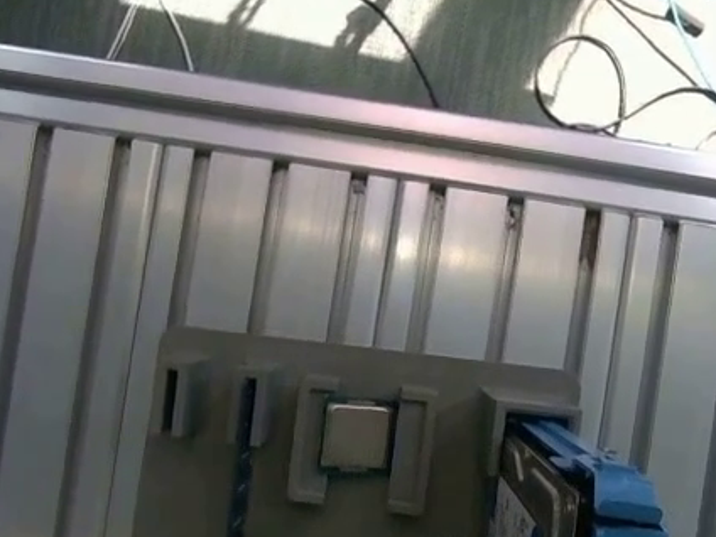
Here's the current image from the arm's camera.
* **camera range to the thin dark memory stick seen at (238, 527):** 0.31 meters
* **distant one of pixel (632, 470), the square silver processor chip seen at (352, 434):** The square silver processor chip seen at (352, 434)
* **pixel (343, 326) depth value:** 0.34 meters
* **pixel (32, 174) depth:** 0.35 meters
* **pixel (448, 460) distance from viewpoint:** 0.32 meters
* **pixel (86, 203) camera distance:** 0.35 meters
